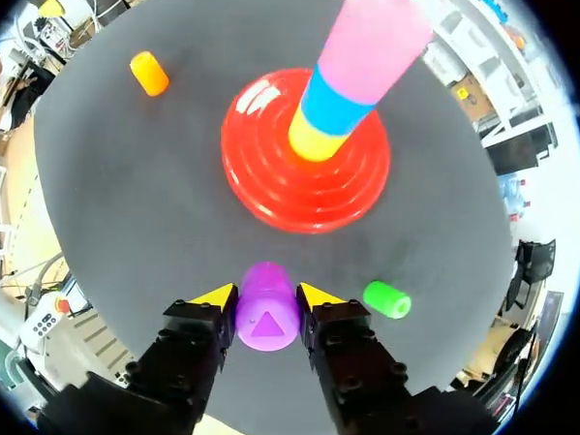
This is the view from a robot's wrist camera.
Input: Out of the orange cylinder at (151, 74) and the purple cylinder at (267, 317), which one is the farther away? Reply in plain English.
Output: Of the orange cylinder at (151, 74) and the purple cylinder at (267, 317), the camera is farther from the orange cylinder.
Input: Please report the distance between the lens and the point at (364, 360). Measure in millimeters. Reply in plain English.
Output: Measured from the camera, the point at (364, 360) is 53 millimeters away.
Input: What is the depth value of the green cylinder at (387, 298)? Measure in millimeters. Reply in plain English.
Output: From the viewpoint of this photo, the green cylinder at (387, 298) is 168 millimeters away.
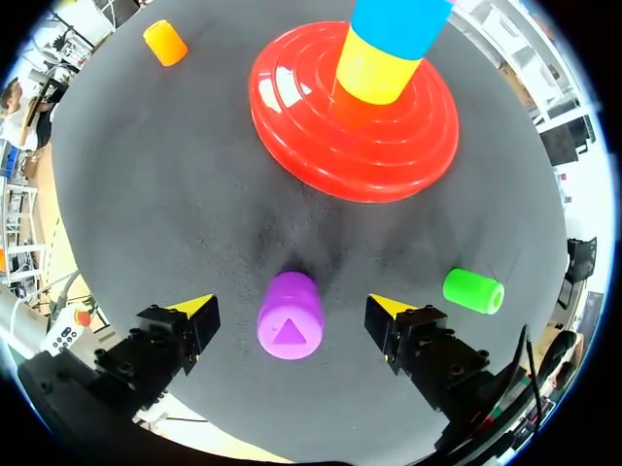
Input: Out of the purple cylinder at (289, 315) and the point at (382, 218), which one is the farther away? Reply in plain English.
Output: Of the purple cylinder at (289, 315) and the point at (382, 218), the camera is farther from the point at (382, 218).
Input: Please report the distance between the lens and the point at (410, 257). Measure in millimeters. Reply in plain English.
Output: Measured from the camera, the point at (410, 257) is 135 millimeters away.
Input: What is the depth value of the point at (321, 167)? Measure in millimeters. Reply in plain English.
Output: From the viewpoint of this photo, the point at (321, 167) is 113 millimeters away.
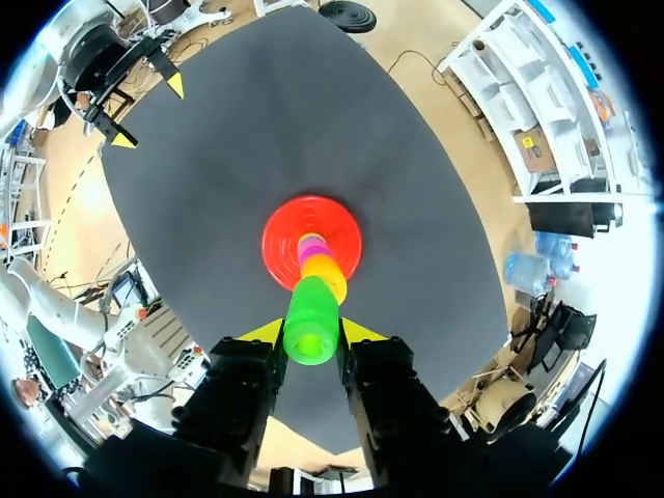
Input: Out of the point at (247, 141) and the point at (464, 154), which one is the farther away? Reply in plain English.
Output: Of the point at (247, 141) and the point at (464, 154), the camera is farther from the point at (464, 154).
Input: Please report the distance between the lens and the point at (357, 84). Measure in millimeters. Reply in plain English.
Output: Measured from the camera, the point at (357, 84) is 355 millimeters away.
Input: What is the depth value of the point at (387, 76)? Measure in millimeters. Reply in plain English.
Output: From the viewpoint of this photo, the point at (387, 76) is 354 millimeters away.
